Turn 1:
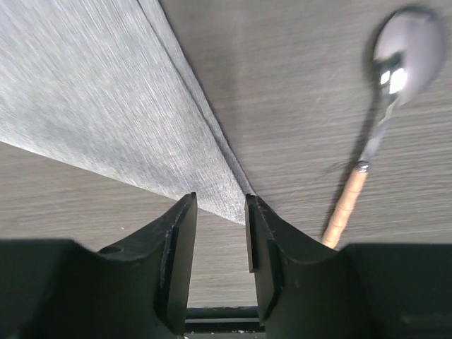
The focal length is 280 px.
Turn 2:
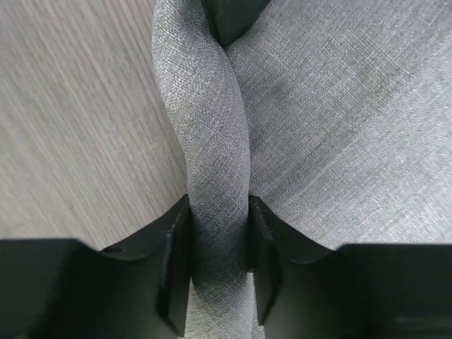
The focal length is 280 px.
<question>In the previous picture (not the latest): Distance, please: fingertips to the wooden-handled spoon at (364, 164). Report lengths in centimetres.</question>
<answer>Close to 10.4 cm.</answer>
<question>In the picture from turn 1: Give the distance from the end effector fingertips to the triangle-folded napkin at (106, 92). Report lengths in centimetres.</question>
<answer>Close to 10.7 cm.</answer>
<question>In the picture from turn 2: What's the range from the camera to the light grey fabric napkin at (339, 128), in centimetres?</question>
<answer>Depth: 14.4 cm.</answer>
